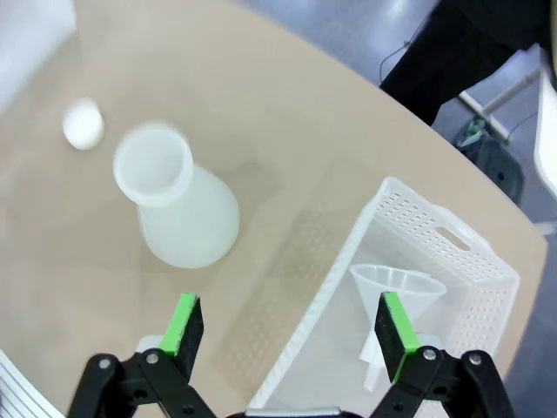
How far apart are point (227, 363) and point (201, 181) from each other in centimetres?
19.9

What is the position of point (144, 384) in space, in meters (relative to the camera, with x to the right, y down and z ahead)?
(-0.049, 0.061, 0.094)

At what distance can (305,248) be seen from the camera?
0.344m

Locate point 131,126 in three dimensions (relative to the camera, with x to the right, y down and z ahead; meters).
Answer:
(-0.184, -0.107, 0.349)

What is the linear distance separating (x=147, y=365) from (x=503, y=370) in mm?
474

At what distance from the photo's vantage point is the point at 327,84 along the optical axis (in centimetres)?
39.8

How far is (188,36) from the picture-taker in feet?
1.273

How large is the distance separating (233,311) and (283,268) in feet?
0.231

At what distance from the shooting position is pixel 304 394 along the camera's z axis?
0.305 metres

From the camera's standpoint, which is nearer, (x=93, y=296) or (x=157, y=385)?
(x=157, y=385)

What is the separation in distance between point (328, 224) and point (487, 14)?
0.671m

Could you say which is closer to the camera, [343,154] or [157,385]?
[157,385]

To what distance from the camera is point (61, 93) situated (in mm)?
346

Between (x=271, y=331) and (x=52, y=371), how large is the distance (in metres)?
0.277

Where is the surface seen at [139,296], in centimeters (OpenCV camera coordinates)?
(-15.3, 9.0, 31.0)

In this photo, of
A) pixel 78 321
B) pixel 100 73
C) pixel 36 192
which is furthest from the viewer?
pixel 100 73

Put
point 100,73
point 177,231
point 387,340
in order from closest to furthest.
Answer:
point 387,340 < point 177,231 < point 100,73

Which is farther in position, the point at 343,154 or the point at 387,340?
the point at 343,154

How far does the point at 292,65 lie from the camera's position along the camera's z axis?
39.8 centimetres

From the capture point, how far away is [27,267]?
11.64 inches

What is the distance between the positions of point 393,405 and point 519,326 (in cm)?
43.9

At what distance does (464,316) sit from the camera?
345mm

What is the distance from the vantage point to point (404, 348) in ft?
0.339
